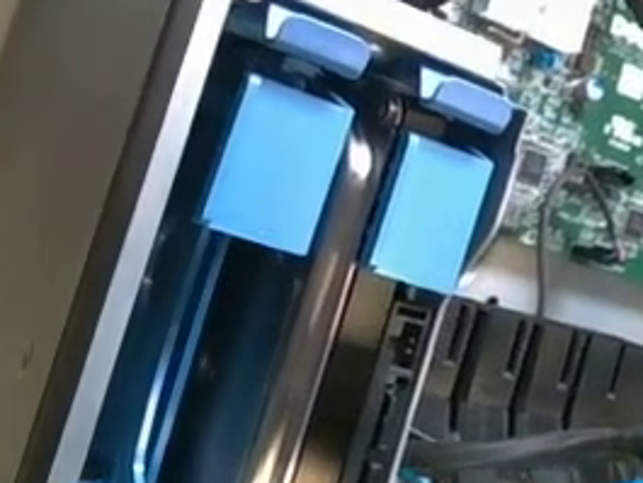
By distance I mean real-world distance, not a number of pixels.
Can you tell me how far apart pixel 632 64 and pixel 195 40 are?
268 millimetres

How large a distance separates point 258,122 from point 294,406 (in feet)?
0.174

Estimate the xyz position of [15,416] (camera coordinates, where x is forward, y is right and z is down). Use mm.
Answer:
(149, -44, 25)

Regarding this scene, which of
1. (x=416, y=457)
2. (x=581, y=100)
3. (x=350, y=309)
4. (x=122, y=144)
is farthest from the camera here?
(x=581, y=100)

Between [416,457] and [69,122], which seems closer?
[69,122]

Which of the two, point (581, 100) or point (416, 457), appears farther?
point (581, 100)

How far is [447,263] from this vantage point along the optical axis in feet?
0.586

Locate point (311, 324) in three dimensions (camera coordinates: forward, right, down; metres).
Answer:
(0.176, -0.001, 0.015)

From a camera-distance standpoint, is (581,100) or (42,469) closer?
(42,469)

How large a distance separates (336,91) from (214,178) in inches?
1.19

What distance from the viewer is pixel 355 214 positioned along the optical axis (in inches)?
6.87

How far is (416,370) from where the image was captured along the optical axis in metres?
0.189

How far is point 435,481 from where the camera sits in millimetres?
243

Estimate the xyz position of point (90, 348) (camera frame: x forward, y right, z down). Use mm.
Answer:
(140, -32, 14)

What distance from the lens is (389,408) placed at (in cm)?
18.5

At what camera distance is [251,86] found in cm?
15.5

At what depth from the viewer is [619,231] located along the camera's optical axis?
14.73 inches

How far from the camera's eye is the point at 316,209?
16.6cm

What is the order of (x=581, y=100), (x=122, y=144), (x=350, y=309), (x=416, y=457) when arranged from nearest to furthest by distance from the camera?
1. (x=122, y=144)
2. (x=350, y=309)
3. (x=416, y=457)
4. (x=581, y=100)

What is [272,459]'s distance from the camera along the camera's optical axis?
17.8 cm

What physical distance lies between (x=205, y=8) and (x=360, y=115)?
4.7 cm
